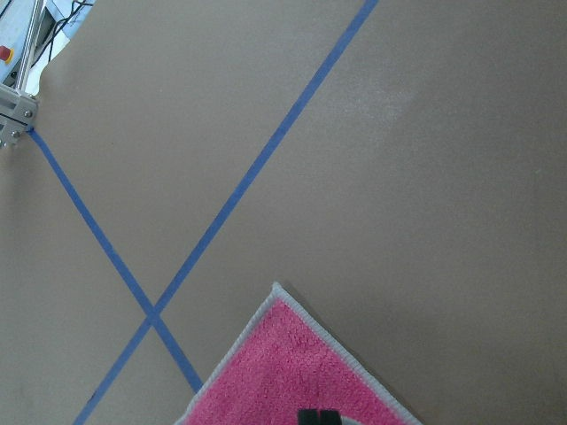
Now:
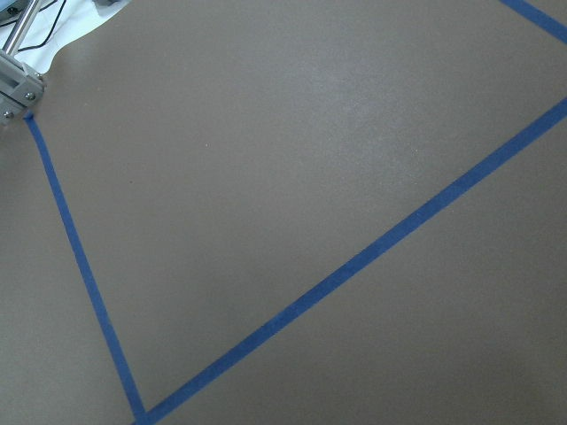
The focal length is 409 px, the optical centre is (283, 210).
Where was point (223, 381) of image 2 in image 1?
[205, 256]
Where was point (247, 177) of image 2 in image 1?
[195, 99]
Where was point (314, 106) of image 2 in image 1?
[233, 24]
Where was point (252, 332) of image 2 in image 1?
[219, 211]
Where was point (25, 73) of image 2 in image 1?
[18, 94]
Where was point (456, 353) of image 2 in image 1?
[374, 155]
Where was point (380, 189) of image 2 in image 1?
[294, 61]
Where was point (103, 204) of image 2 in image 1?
[95, 169]
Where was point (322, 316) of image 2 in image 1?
[269, 174]
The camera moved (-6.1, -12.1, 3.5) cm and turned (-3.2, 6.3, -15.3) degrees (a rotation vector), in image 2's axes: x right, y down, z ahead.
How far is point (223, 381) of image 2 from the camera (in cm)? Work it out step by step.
Match in image 1: (205, 256)
Lens distortion: small
With the camera's turn undone = (205, 256) rotated by (3.2, -6.3, 15.3) degrees = (151, 205)
Shift in y = 205 - 381 = -176 px
Pixels from centre = 205 - 210 = -5 px
Depth = (focal length * move down - pixels from centre * move ahead) / shift = (409 * (-12.1) - (-5) * 3.5) / (-176) = (-4948.9 - (-17.5)) / (-176) = -4931.4 / (-176) = 28.0 cm
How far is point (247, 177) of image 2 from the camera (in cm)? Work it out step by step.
Match in image 1: (195, 99)
Lens distortion: small
With the camera's turn undone = (195, 99) rotated by (3.2, -6.3, 15.3) degrees = (183, 45)
Shift in y = 45 - 177 = -132 px
Pixels from centre = 45 - 210 = -165 px
Depth = (focal length * move down - pixels from centre * move ahead) / shift = (409 * (-12.1) - (-165) * 3.5) / (-132) = (-4948.9 - (-577.5)) / (-132) = -4371.4 / (-132) = 33.1 cm
